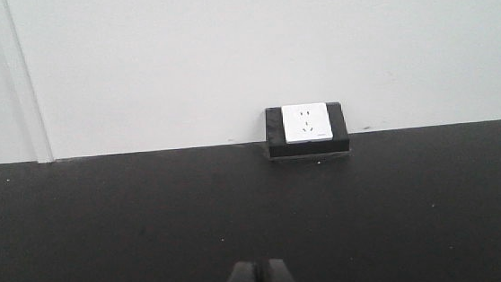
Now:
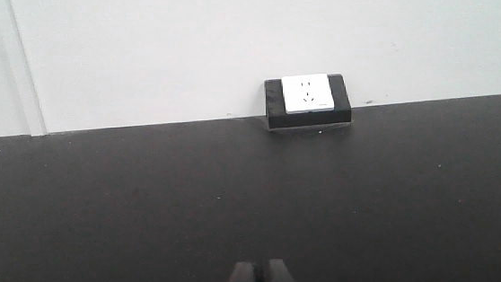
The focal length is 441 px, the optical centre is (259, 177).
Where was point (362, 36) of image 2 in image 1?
[360, 66]
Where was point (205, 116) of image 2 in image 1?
[207, 141]
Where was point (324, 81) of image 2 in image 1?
[323, 110]
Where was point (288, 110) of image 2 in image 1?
[288, 140]
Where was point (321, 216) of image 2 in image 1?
[320, 260]
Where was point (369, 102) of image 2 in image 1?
[366, 128]
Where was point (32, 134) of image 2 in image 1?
[39, 160]
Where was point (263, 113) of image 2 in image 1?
[263, 140]
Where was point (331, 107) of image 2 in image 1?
[330, 137]
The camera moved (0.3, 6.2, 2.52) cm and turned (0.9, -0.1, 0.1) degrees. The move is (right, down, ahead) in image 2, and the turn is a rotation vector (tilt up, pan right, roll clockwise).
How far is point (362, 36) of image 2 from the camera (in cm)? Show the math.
Match in image 1: (360, 66)
Lens distortion: small
Corrected for the turn = (360, 66) rotated by (-0.9, 0.1, -0.1) degrees = (360, 73)
Parallax in y = 73 - 36 = 37 px
Pixels from centre = 73 - 177 = -104 px
Depth = (focal length * move down - pixels from centre * move ahead) / parallax = (441 * 6.2 - (-104) * 2.52) / 37 = (2734.2 - (-262.08)) / 37 = 2996.28 / 37 = 81.0 cm
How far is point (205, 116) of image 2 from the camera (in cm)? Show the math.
Match in image 1: (207, 141)
Lens distortion: small
Corrected for the turn = (207, 141) rotated by (-0.9, 0.1, -0.1) degrees = (208, 148)
Parallax in y = 148 - 116 = 32 px
Pixels from centre = 148 - 177 = -29 px
Depth = (focal length * move down - pixels from centre * move ahead) / parallax = (441 * 6.2 - (-29) * 2.52) / 32 = (2734.2 - (-73.08)) / 32 = 2807.28 / 32 = 87.7 cm
